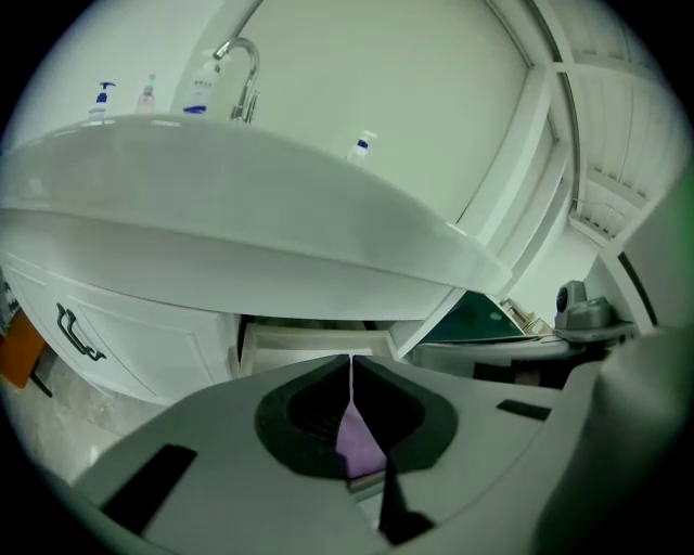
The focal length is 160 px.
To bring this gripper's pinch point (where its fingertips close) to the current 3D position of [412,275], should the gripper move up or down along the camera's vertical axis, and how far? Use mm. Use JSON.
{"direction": "up", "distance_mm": 54}

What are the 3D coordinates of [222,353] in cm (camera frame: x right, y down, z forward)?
(-15.4, 9.5, 15.9)

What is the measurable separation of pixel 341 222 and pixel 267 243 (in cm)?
3.5

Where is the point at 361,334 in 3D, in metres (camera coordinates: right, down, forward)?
(0.022, 0.105, 0.283)

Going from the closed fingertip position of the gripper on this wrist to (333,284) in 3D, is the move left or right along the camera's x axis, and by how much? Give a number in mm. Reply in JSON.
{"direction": "left", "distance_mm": 22}

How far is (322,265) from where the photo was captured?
127 millimetres

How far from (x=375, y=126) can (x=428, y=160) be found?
345mm

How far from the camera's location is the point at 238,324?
0.600 ft

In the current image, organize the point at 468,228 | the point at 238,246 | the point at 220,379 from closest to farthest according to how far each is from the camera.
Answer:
the point at 238,246
the point at 220,379
the point at 468,228

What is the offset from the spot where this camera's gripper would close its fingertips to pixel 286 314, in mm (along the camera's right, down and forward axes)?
(-70, -15, 44)

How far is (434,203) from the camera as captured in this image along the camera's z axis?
2.915ft

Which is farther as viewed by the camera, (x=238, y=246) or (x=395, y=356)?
(x=395, y=356)

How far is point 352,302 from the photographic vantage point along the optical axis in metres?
0.171

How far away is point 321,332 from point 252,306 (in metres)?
0.141

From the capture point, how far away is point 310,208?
6.5cm

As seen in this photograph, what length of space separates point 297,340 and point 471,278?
0.247 m

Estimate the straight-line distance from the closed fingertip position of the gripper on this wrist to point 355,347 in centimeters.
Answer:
21.5

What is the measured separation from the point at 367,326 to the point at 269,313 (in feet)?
0.952

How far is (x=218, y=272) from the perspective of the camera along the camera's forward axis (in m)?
0.102

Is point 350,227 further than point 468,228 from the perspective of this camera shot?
No

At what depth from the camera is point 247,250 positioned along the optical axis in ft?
0.327

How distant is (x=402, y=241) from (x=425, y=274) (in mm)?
42

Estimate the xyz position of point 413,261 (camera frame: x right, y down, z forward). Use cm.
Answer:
(4.2, -1.0, 10.4)

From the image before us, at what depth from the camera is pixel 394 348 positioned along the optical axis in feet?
0.942

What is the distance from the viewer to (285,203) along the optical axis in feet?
0.199

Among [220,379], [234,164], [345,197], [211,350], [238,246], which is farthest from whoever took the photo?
[220,379]

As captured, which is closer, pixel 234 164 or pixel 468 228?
pixel 234 164
